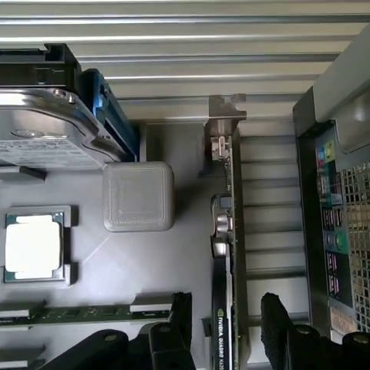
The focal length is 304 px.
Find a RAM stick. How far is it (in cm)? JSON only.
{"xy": [65, 314], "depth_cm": 23.5}
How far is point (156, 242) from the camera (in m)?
0.260
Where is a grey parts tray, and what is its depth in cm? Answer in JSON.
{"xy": [187, 176], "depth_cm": 26.7}
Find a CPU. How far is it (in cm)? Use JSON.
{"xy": [33, 246], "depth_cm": 24.1}
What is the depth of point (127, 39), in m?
0.285
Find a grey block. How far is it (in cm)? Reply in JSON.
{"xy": [138, 197], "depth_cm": 12.3}
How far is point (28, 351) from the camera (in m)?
0.239
